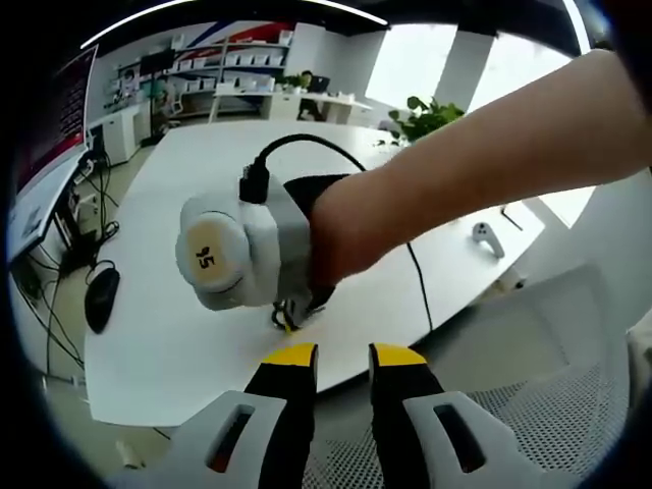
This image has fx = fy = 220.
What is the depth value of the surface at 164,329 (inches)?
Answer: 7.9 in
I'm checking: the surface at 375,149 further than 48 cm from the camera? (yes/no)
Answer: Yes
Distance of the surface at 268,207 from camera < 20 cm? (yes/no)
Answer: Yes
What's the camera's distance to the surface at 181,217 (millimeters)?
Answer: 88 mm
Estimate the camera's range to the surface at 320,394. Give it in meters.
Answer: 0.209 m
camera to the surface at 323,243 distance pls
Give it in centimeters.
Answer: 14.3 cm
